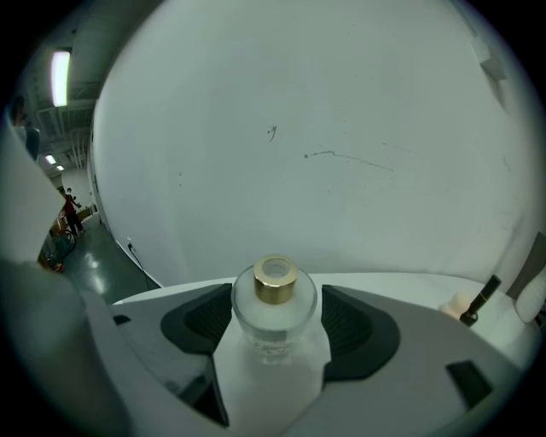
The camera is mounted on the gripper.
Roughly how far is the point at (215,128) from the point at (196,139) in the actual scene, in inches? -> 2.2 inches
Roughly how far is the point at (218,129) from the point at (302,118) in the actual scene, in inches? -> 6.2 inches
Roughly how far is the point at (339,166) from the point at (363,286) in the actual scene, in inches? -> 8.0 inches
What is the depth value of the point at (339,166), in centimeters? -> 17.3 centimeters
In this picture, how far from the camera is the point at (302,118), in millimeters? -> 162 millimeters
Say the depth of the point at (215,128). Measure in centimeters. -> 20.6 centimeters
